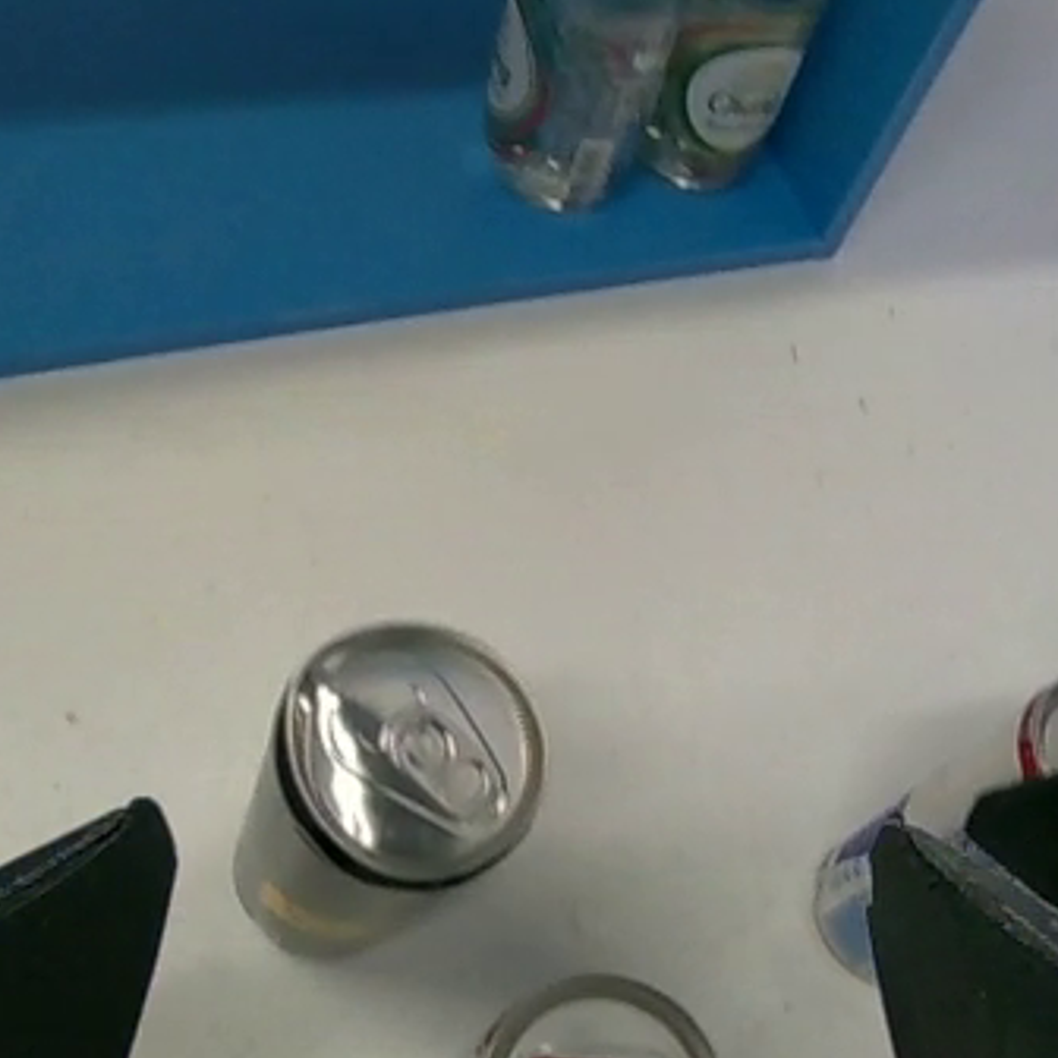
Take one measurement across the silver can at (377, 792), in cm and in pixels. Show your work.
Physical span: about 5.4 cm
Edges: (265, 759), (525, 836)
Span in the image = sqrt((525 - 265)^2 + (836 - 759)^2) = 271 px
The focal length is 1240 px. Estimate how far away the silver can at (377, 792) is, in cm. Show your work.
Distance = focal length * physical span / span in the image = 1240 * 5.4 / 271 = 24.7 cm
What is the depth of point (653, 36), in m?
0.446
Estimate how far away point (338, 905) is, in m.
0.271
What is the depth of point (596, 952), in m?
0.393
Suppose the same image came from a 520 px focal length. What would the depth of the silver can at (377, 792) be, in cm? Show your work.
Distance = focal length * physical span / span in the image = 520 * 5.4 / 271 = 10.4 cm
